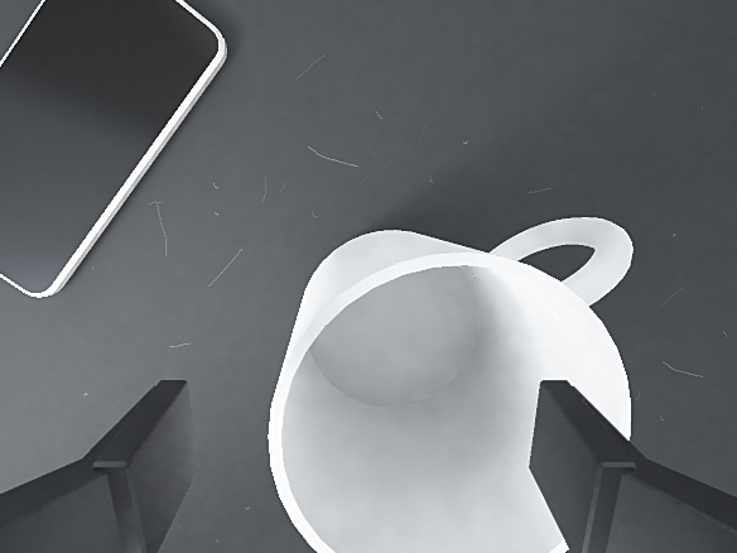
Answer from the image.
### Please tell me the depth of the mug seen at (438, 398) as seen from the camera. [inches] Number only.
8.8

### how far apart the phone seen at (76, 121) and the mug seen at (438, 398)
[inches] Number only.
8.1

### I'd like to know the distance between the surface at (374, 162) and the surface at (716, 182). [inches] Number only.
6.8

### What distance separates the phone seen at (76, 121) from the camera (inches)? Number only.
7.6

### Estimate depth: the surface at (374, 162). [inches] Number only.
8.4

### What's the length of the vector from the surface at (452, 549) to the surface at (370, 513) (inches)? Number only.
1.0

